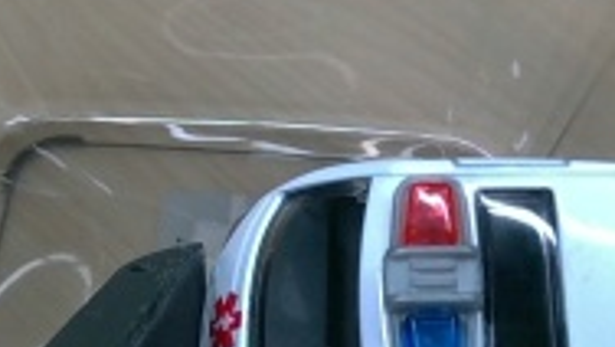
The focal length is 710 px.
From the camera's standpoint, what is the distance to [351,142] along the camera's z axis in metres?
0.267

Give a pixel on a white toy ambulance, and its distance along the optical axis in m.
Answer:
(466, 319), 0.074 m

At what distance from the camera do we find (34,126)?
0.917ft

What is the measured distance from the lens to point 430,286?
74mm

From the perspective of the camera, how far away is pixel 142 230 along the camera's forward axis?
0.841 feet

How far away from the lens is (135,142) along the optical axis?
27.3 centimetres

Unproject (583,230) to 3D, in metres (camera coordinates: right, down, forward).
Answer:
(0.031, 0.006, 0.078)

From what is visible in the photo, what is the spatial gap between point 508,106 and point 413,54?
4.3 centimetres

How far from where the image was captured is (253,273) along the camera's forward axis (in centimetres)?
8.8

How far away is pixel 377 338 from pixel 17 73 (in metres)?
0.253

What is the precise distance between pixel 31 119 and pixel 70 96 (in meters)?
0.017

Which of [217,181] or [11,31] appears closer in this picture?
[217,181]

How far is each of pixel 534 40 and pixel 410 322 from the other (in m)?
0.239

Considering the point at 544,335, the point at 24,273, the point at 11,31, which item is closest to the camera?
the point at 544,335

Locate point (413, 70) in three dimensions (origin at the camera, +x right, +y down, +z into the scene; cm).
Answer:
(4.3, -4.0, 28.3)

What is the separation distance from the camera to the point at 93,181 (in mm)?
267

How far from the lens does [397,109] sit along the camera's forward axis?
0.274 m

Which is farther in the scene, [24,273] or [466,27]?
[466,27]
